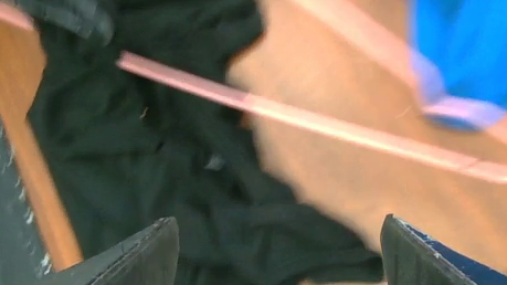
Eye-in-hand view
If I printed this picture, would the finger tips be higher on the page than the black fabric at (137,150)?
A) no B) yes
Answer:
A) no
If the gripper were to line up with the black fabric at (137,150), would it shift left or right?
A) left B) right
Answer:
A) left
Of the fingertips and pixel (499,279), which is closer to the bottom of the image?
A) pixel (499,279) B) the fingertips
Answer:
A) pixel (499,279)
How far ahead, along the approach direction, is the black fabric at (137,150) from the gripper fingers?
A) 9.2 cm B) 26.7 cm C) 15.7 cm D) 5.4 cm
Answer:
C) 15.7 cm
